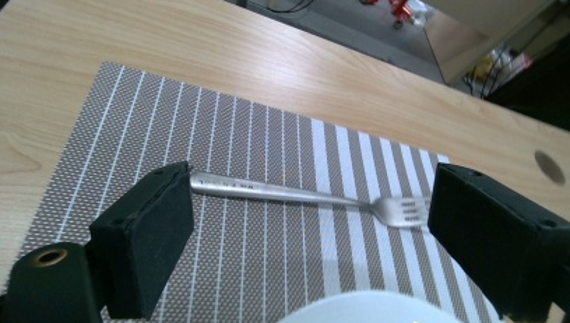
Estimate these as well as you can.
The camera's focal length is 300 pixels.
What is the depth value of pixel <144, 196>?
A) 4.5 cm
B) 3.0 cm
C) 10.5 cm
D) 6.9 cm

D)

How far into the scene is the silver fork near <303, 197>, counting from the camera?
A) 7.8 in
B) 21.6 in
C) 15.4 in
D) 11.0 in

A)

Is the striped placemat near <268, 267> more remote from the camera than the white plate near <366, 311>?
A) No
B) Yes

B)

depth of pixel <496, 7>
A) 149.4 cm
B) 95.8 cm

A)

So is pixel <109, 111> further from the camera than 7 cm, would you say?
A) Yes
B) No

A)

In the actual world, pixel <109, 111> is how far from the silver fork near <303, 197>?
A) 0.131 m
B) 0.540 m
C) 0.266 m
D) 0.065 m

A)

